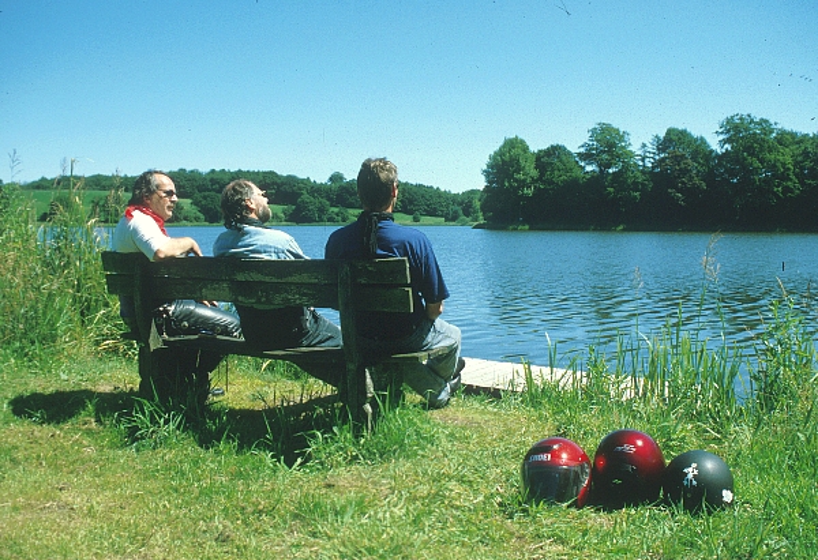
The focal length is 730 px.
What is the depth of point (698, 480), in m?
3.264
